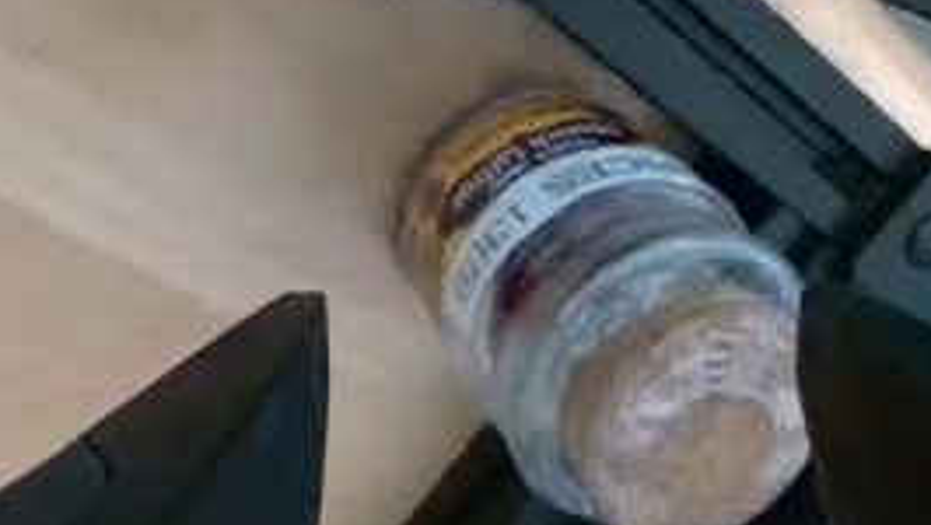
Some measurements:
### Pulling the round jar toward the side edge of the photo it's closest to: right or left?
right

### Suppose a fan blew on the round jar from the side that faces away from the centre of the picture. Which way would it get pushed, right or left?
left

